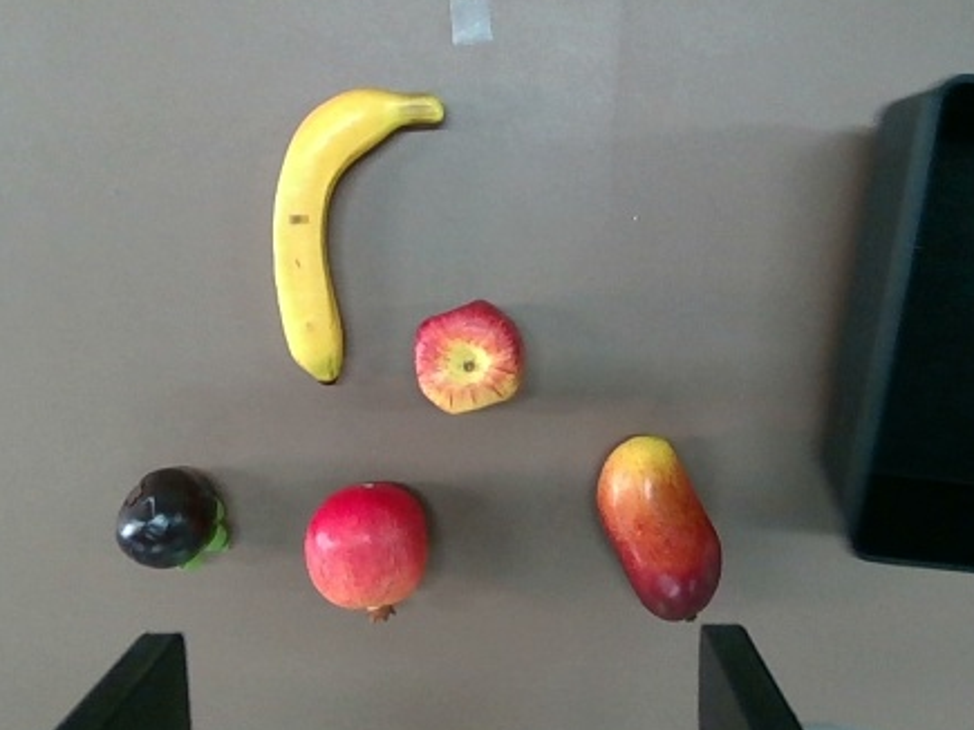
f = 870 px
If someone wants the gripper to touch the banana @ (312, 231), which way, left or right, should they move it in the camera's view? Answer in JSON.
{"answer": "left"}

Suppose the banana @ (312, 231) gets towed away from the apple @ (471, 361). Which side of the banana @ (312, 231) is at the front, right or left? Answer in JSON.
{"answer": "left"}

